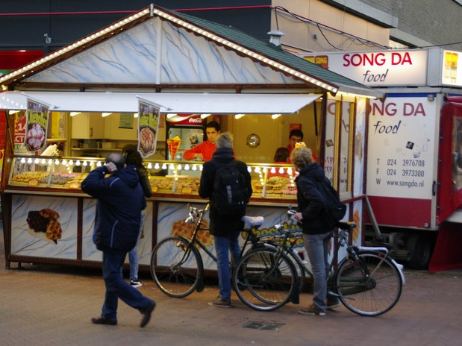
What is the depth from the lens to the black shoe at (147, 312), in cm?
996.6
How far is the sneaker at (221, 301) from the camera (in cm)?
1119.2
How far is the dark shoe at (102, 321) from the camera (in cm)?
1006.1
